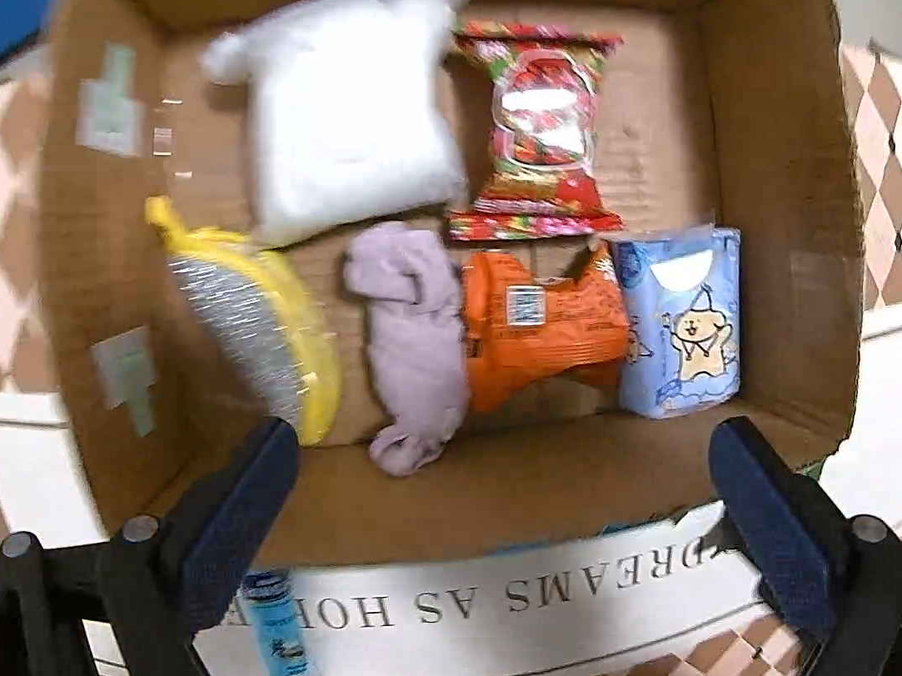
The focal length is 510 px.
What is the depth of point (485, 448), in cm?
23.8
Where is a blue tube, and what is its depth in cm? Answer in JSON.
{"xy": [284, 646], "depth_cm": 22.5}
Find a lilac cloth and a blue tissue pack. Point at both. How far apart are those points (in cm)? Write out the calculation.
Lilac cloth: pixel (412, 337), depth ≈ 21.6 cm
Blue tissue pack: pixel (683, 321), depth ≈ 25.0 cm
Difference in the image plane ≈ 13.1 cm
Depth difference = 25.0 - 21.6 = 3.4 cm
Distance = √(difference in the image plane² + depth difference²) = √(13.1² + 3.4²) = 13.5 cm
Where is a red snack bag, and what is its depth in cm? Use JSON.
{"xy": [545, 139], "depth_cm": 22.1}
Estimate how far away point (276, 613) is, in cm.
22.3
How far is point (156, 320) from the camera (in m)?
0.209
